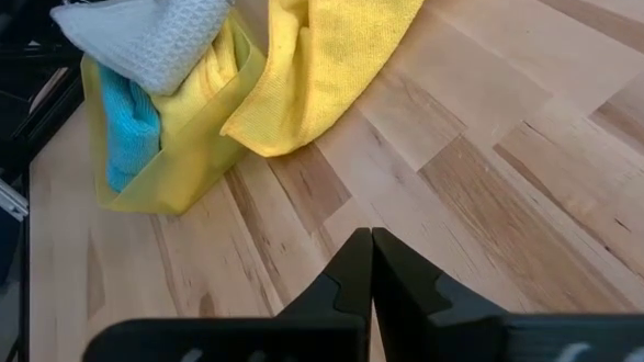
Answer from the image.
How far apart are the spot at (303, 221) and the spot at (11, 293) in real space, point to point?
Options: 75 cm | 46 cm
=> 46 cm
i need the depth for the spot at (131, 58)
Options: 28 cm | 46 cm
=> 28 cm
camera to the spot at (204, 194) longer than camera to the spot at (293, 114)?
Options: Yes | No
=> Yes
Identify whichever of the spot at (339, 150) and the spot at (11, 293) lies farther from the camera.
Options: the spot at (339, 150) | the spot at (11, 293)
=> the spot at (11, 293)
